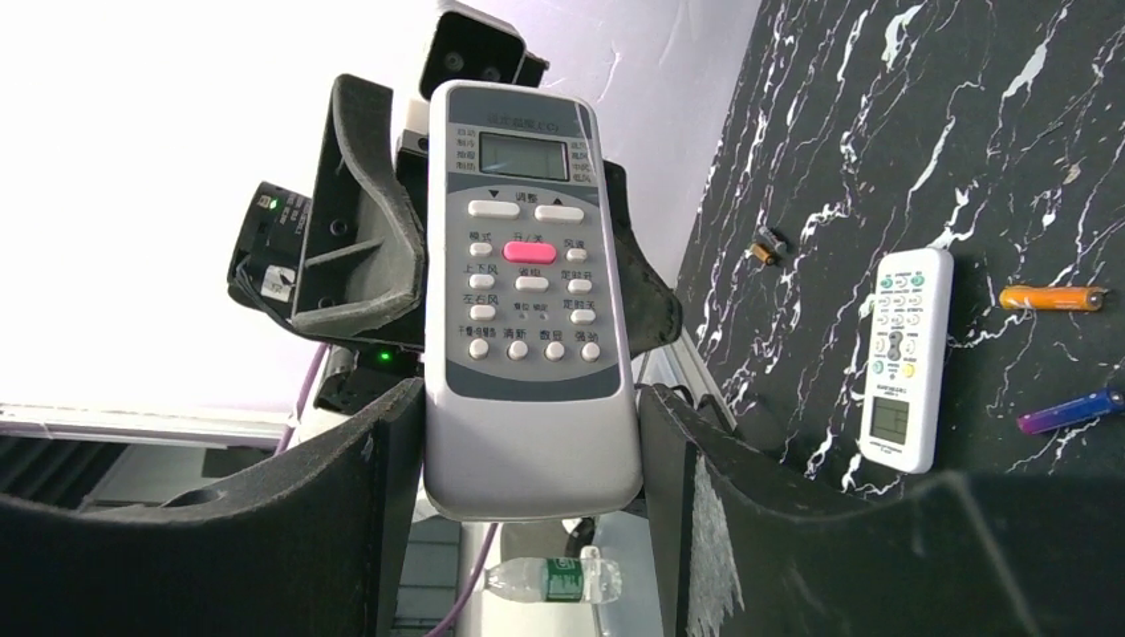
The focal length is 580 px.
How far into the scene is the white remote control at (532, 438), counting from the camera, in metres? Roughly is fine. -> About 0.14 m.
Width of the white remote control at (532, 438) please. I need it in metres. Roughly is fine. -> Looks like 0.05 m.
